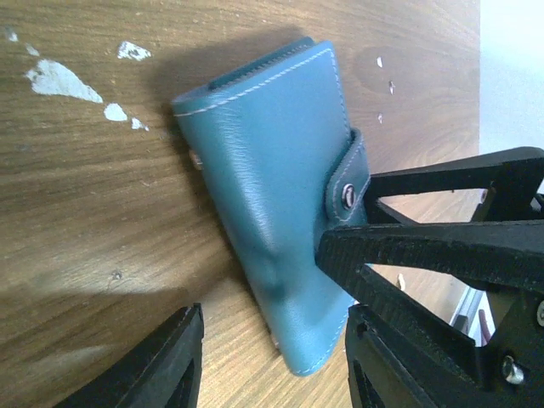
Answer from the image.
Determine whether the spot at pixel (280, 74) or the spot at pixel (29, 35) is closer to the camera.
the spot at pixel (29, 35)
Looking at this photo, what's the depth of the spot at pixel (71, 27), in inches? Round it.
That's 3 inches.
Does the spot at pixel (274, 343) appear closer to the camera than the spot at pixel (116, 237) in this picture?
no
The spot at pixel (37, 87): less than 1 inch from camera?
no
depth of the spot at pixel (93, 168)
Use inches. Round it.
Somewhere near 3 inches.
Please compute the straight-line distance between the spot at pixel (274, 343) and the spot at pixel (29, 35). Use inches. Round it.
Somewhere around 5 inches.
